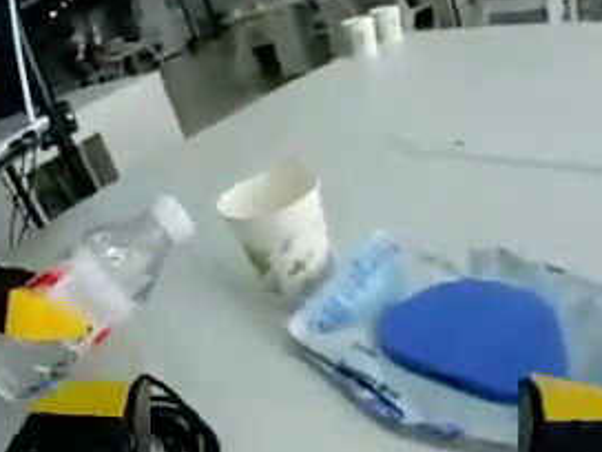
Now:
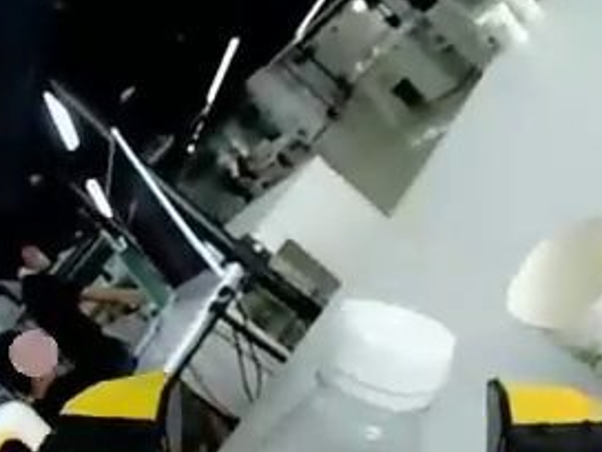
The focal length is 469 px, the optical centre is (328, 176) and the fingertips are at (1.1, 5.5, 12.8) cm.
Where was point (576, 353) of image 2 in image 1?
[250, 254]
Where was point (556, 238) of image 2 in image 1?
[272, 170]
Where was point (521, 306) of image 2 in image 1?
[225, 203]
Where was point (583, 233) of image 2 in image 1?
[286, 167]
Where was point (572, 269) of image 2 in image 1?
[269, 189]
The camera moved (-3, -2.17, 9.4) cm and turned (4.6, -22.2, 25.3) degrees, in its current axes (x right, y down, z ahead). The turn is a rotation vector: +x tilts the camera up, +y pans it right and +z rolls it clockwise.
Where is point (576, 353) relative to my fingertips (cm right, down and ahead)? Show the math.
Same point in image 1: (250, 254)
Lens distortion: too large to triangulate
Estimated depth ≈ 20.4 cm
Right of the camera ≈ 12.7 cm
Down from the camera ≈ 9.1 cm
From the fingertips = (right, down, depth) − fingertips = (12.7, 9.1, 20.4) − (1.1, 5.5, 12.8) = (11.6, 3.6, 7.6) cm
Would the fingertips close on that exact spot? no
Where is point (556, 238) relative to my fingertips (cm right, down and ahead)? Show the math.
Same point in image 1: (272, 170)
Lens distortion: too large to triangulate
Estimated depth ≈ 23.7 cm
Right of the camera ≈ 12.7 cm
Down from the camera ≈ 3.4 cm
From the fingertips = (right, down, depth) − fingertips = (12.7, 3.4, 23.7) − (1.1, 5.5, 12.8) = (11.6, -2.1, 10.9) cm
Would the fingertips close on that exact spot? no
